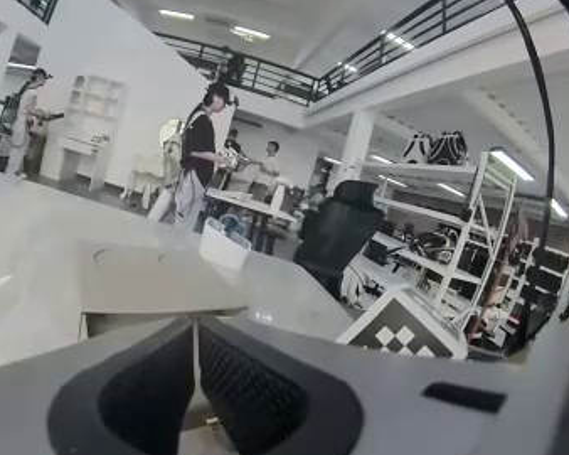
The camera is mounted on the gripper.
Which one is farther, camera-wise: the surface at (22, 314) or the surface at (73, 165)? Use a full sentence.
Between the surface at (22, 314) and the surface at (73, 165), the object deeper in the scene is the surface at (73, 165).
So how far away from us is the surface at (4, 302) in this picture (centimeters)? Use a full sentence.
The estimated depth of the surface at (4, 302) from the camera is 19 cm.
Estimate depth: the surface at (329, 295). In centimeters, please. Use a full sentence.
The surface at (329, 295) sits 71 cm from the camera.
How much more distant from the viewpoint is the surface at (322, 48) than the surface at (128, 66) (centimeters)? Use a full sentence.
Behind the surface at (128, 66), at a greater camera distance, sits the surface at (322, 48), by 310 cm.
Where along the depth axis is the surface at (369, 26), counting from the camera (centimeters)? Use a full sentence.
In this image, the depth of the surface at (369, 26) is roughly 505 cm.
